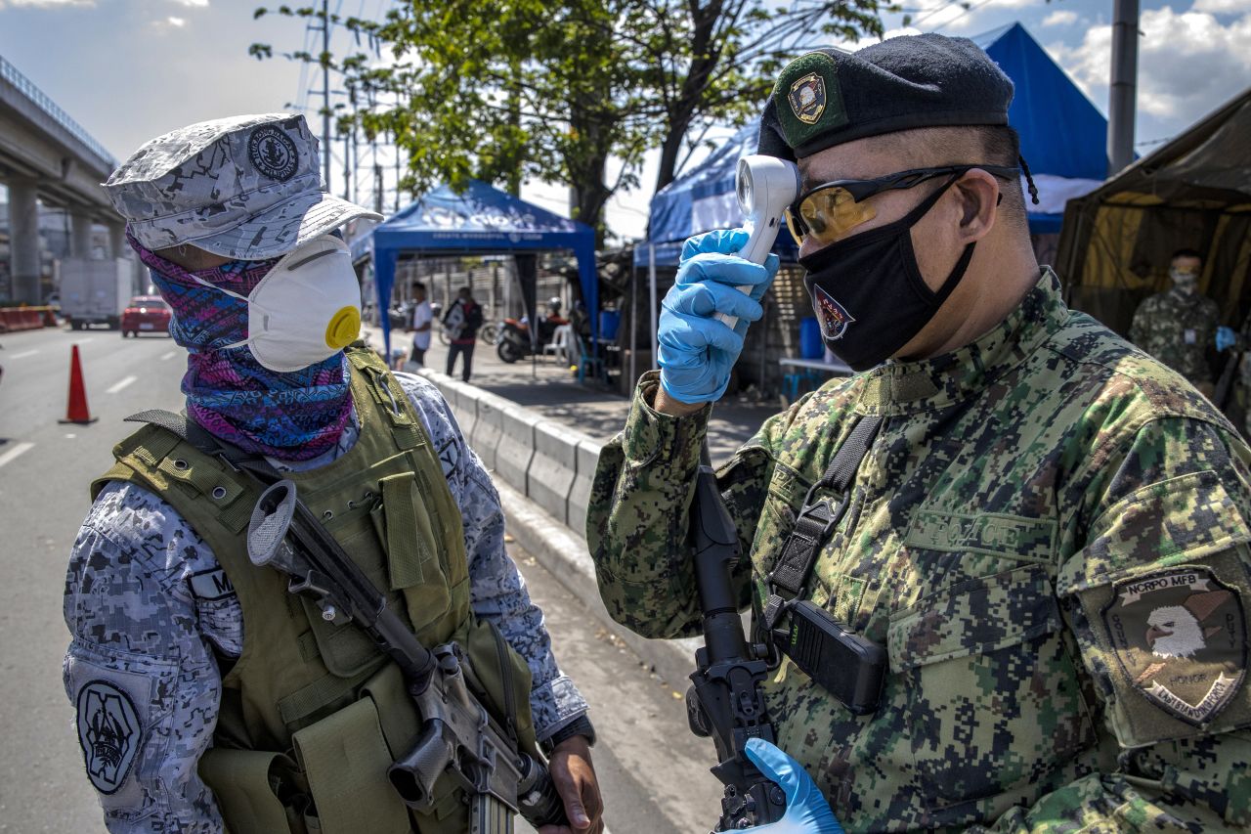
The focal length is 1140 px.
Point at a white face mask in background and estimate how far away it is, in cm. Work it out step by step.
Position in the image: (303, 307)
Edges: (258, 361), (349, 250)
Apparent size = √((349 - 258)² + (361 - 250)²) = 144 px
Actual size ≈ 12.2 cm
Depth = focal length · actual size / apparent size = 1140 · 12.2 / 144 = 96.6 cm
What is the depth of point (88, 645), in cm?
86.2
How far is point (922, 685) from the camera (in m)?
0.745
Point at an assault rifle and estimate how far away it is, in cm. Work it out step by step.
Position in the image: (728, 667)
Edges: (706, 445), (747, 824)
Apparent size = √((747 - 706)² + (824 - 445)²) = 381 px
Actual size ≈ 28.8 cm
Depth = focal length · actual size / apparent size = 1140 · 28.8 / 381 = 86.2 cm
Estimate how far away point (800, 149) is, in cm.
85.4
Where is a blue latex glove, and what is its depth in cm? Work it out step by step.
Position in the image: (697, 315)
Edges: (682, 401), (735, 230)
Apparent size = √((735 - 682)² + (401 - 230)²) = 179 px
Actual size ≈ 14.0 cm
Depth = focal length · actual size / apparent size = 1140 · 14.0 / 179 = 89.2 cm
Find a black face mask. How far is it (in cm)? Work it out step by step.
Position in the image: (875, 290)
Edges: (830, 348), (955, 178)
Apparent size = √((955 - 830)² + (348 - 178)²) = 211 px
Actual size ≈ 15.4 cm
Depth = focal length · actual size / apparent size = 1140 · 15.4 / 211 = 83.2 cm
